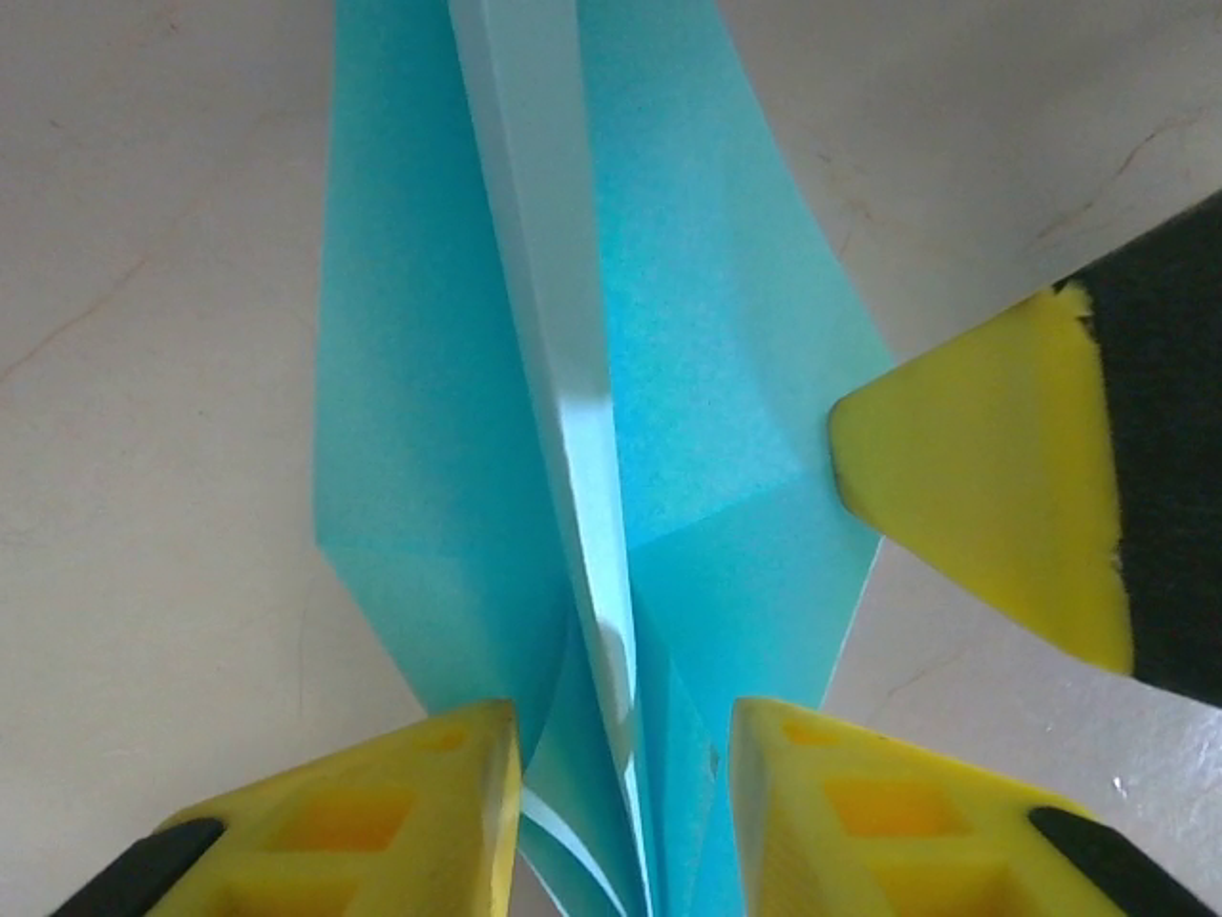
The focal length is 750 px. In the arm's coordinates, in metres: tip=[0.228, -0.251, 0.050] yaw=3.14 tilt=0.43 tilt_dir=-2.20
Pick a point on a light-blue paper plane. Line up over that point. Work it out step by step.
Light-blue paper plane: pixel (596, 329)
Spot straight below the gripper: (579, 660)
Gap right in the picture ~ 0.005 m
Gap up in the picture ~ 0.053 m
Picture right, in the arm's axes = (cos(yaw), sin(yaw)) = (cos(3.14), sin(3.14)) = (-1.000, 0.002)
Picture up, in the arm's axes = (-sin(yaw), cos(yaw)) = (-0.002, -1.000)
Move = gap right * picture right + gap up * picture up = 0.005 * (-1.000, 0.002) + 0.053 * (-0.002, -1.000) = (-0.005, -0.053) m
New position = tip + move = (0.228, -0.251) + (-0.005, -0.053) = (0.223, -0.304) m
Distance to move = sqrt((-0.005)**2 + (-0.053)**2) = 0.053 m
Lined up before the move (within 0.02 m)? 0.053 >= 0.02, so no
